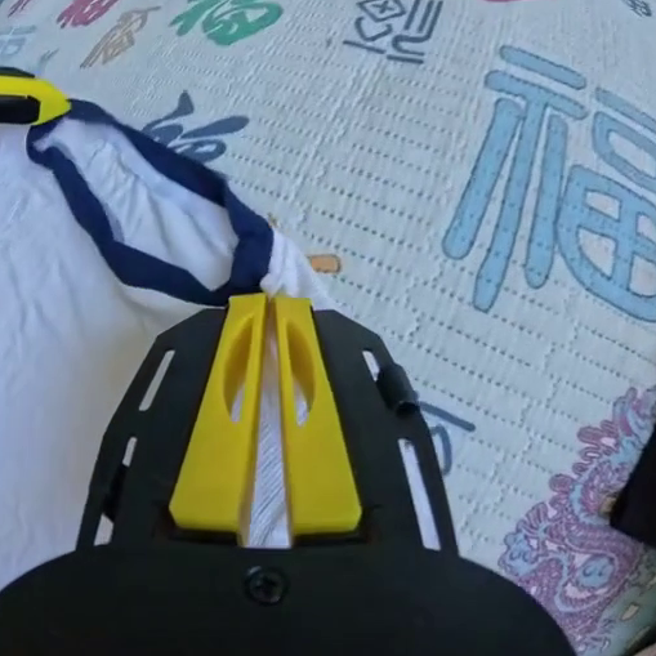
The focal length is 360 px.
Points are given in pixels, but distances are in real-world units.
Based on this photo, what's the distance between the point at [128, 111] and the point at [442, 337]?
25.4cm
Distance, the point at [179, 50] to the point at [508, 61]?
22.7cm
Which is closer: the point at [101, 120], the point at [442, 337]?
The point at [442, 337]
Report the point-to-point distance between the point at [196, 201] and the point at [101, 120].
12.2cm
